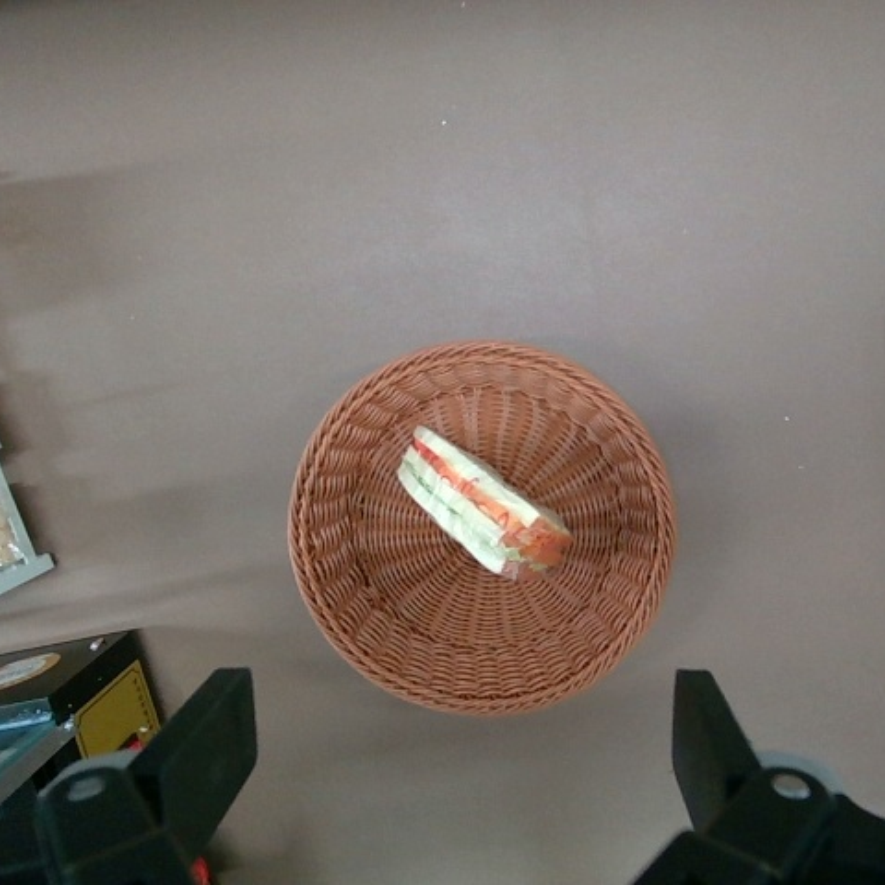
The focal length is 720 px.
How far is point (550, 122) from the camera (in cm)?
54.3
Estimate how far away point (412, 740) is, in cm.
62.9
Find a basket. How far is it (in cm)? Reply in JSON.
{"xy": [458, 637], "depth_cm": 59.7}
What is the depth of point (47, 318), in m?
0.564
